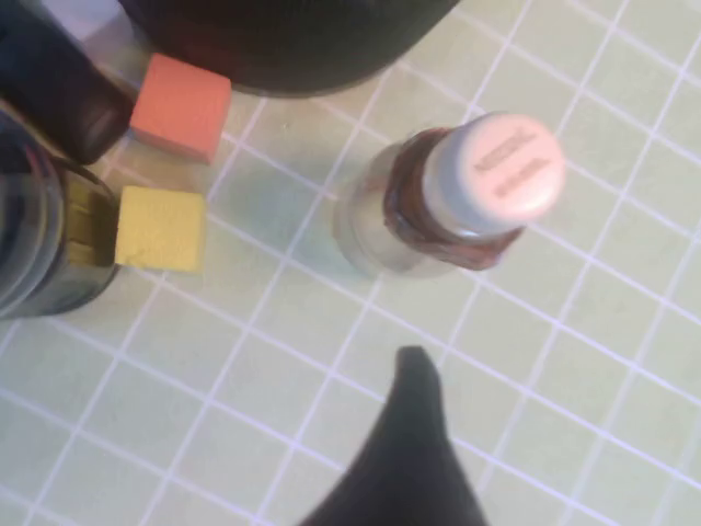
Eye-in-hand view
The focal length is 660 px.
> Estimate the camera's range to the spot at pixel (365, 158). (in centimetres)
Around 35.0 cm
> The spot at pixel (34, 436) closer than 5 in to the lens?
No
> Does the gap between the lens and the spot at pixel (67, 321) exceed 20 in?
No
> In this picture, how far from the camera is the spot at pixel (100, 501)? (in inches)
Around 12.1 in
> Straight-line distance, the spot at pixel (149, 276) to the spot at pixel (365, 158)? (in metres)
Around 0.127 m
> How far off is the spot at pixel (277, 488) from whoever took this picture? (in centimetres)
Around 32.1 cm
